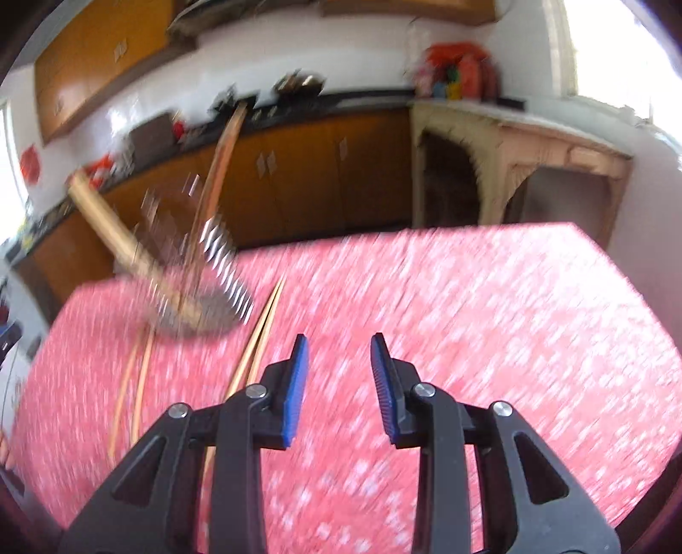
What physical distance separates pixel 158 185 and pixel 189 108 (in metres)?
0.706

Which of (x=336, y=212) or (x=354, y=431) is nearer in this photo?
(x=354, y=431)

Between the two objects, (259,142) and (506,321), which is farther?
(259,142)

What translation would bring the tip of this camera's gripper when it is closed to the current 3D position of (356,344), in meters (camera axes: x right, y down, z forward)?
(0.016, 0.031, 0.135)

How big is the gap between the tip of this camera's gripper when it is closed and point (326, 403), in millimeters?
116

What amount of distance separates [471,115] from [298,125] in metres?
0.855

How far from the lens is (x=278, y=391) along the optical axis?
0.263 ft

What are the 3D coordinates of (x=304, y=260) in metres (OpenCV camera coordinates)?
(-0.053, -0.026, 0.383)

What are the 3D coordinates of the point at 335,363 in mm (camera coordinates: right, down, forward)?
(-5, 84, 249)

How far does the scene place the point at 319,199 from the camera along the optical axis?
140.2 cm

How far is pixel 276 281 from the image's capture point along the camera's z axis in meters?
0.355

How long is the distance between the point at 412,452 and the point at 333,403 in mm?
83

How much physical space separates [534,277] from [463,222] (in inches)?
32.84

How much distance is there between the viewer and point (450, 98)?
1312 mm

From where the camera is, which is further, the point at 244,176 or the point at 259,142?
the point at 244,176

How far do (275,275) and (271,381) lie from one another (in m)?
0.289

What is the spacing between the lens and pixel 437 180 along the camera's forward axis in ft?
3.401

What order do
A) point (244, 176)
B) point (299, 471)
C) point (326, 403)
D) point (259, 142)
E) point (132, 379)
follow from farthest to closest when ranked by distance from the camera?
point (244, 176)
point (259, 142)
point (132, 379)
point (326, 403)
point (299, 471)

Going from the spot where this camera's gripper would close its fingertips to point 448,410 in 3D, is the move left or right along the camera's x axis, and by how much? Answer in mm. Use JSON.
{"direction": "right", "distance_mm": 31}

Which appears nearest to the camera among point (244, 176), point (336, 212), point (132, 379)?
point (132, 379)

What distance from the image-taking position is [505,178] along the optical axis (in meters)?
0.559

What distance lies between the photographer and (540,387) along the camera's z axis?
0.186 meters

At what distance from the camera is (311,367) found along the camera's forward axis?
24.7 centimetres

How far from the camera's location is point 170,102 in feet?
4.258

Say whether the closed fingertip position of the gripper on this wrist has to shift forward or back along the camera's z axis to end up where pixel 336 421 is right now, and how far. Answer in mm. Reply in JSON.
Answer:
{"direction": "forward", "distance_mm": 72}

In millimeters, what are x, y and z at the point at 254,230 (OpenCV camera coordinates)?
(-510, -282, 1486)

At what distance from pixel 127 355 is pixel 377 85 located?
1.942 m
